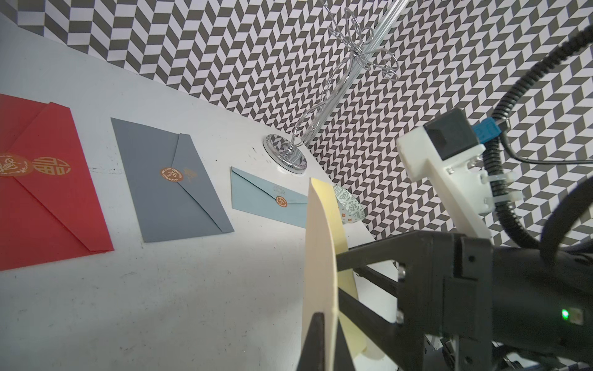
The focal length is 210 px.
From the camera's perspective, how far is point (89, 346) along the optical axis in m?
0.17

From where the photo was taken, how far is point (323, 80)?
2.457 feet

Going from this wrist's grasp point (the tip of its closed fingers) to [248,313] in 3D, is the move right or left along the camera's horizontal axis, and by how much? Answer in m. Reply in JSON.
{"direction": "left", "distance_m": 0.085}

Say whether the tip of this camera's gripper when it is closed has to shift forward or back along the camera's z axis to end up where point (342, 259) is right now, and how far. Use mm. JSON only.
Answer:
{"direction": "forward", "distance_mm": 42}

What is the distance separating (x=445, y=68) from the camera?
0.62 meters

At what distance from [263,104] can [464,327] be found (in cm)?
71.3

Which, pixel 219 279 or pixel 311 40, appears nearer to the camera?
pixel 219 279

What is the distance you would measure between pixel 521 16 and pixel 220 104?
0.81 m

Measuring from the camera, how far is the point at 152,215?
0.27 m

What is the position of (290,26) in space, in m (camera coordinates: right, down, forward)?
(-0.065, -0.437, 0.558)

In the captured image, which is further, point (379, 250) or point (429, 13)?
point (429, 13)

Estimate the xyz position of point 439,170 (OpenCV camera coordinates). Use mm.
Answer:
(83, -19, 139)

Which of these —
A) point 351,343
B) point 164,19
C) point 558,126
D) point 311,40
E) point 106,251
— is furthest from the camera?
point 311,40

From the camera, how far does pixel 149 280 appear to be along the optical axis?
219 millimetres

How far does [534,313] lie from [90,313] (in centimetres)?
31.8

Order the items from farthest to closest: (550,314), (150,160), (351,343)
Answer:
(150,160), (351,343), (550,314)

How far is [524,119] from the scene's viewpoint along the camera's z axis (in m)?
0.52

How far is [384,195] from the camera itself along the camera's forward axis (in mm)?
714

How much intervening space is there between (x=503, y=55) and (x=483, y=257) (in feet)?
2.32

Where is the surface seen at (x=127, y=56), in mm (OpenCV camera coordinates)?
(-379, -271, 419)

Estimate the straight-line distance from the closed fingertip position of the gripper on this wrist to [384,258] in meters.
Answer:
0.05

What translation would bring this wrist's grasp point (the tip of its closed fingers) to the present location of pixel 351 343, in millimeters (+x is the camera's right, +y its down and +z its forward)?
(26, 49, 58)

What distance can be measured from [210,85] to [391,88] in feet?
1.86

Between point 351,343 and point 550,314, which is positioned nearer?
point 550,314

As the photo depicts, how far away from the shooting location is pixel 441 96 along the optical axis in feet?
2.04

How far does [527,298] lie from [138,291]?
1.012 ft

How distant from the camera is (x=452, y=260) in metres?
0.10
